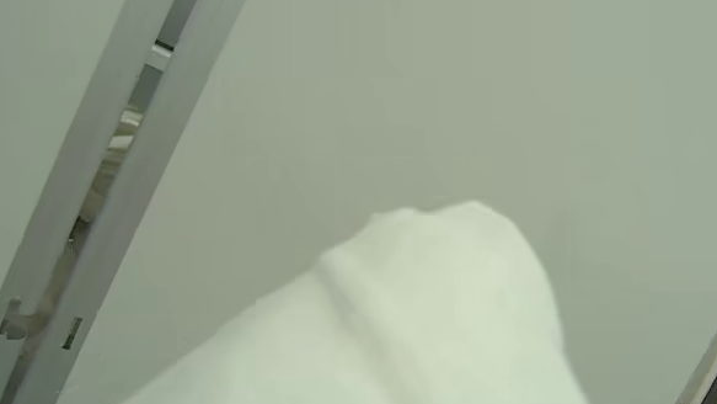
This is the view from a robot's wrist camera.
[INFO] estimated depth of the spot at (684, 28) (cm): 79
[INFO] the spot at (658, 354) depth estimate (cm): 98
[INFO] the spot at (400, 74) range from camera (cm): 65
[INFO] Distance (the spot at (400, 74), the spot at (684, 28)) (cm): 44
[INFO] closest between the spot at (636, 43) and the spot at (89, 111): spot at (89, 111)
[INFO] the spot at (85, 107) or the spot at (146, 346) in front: spot at (85, 107)
